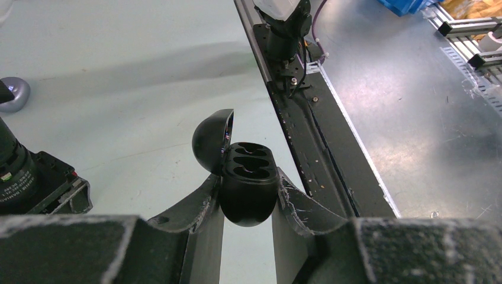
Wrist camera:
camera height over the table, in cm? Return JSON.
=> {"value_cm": 37.0}
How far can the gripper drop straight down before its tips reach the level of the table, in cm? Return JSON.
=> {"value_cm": 23.2}
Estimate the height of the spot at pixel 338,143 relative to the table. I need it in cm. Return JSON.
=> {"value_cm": 0.0}
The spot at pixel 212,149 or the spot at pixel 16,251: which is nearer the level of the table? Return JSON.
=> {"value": "spot at pixel 212,149"}
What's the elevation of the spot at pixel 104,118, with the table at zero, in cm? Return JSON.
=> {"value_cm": 0.0}
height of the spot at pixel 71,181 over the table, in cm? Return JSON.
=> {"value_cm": 8.9}
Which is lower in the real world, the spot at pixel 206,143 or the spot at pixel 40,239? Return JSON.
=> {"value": "spot at pixel 206,143"}
